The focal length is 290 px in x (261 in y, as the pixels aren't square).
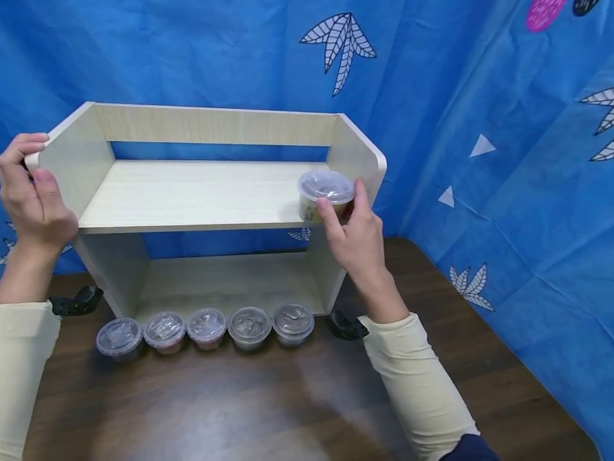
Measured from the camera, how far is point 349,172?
47.6 centimetres

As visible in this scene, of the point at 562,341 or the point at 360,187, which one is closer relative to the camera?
the point at 360,187

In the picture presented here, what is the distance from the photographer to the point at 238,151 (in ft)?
1.786

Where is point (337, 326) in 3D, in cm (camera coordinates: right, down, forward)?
(3.8, 13.5, 37.5)

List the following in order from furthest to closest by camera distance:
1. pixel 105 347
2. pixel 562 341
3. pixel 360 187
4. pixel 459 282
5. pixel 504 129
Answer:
pixel 459 282 > pixel 504 129 > pixel 562 341 > pixel 105 347 > pixel 360 187

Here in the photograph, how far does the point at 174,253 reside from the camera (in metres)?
0.664

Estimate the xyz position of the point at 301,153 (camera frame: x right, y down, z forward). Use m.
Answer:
(-0.011, -0.168, 0.577)

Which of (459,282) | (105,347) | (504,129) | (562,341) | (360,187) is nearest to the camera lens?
(360,187)

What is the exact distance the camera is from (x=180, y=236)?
0.651 metres

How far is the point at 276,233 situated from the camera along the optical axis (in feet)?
2.415

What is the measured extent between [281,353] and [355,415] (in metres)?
0.167

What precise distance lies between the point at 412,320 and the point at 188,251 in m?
0.517

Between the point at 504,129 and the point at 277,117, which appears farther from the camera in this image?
the point at 504,129

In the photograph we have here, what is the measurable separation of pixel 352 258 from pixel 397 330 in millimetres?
104

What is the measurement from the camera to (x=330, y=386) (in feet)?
1.728

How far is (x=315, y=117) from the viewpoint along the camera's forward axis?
511 millimetres

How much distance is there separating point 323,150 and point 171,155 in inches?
11.24

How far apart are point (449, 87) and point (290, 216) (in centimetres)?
48.6

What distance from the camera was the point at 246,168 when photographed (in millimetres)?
550

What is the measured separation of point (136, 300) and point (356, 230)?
0.485 metres

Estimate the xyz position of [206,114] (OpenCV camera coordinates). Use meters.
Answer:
(-0.162, -0.206, 0.462)

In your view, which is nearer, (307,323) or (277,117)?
(277,117)

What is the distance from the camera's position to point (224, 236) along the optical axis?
0.689m
